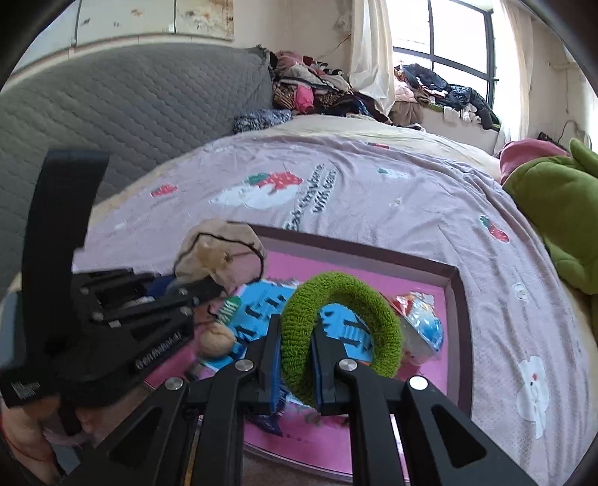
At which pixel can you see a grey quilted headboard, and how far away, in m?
[130,111], 0.501 m

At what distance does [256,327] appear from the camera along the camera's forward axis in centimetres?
21.1

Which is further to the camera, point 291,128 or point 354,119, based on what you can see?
point 354,119

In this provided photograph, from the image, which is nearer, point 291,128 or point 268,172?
point 268,172

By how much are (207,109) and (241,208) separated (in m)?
0.83

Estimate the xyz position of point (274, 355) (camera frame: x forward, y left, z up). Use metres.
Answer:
(0.085, 0.009, -0.037)

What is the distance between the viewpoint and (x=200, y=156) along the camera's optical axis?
60.8 centimetres

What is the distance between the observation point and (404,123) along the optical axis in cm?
184.3

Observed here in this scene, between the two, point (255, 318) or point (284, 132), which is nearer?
point (255, 318)

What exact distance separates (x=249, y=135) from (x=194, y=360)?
0.91 meters

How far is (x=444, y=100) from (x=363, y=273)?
2665mm

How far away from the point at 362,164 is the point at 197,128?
2.483 feet

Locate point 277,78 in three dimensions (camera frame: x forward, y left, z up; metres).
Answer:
(1.322, 0.144, 1.382)

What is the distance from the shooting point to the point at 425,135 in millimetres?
970

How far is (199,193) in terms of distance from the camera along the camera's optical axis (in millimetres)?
421

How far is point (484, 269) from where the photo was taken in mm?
247

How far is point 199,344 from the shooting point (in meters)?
0.18

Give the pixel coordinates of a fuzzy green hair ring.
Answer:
(378, 318)

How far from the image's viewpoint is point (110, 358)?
2.46 inches
